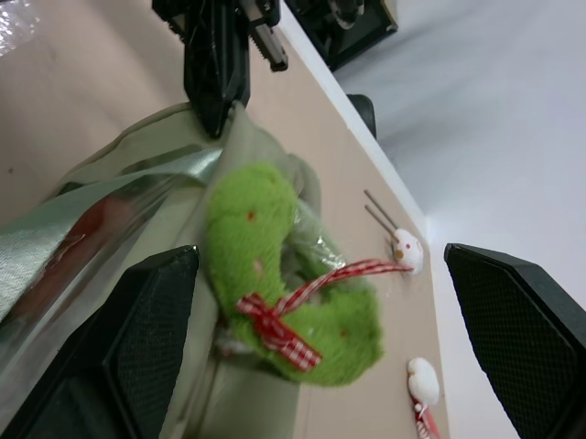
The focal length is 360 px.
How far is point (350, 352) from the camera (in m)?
0.116
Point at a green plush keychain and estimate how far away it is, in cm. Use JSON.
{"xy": [322, 343], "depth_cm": 11.5}
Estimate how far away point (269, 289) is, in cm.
11.4
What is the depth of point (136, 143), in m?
0.170
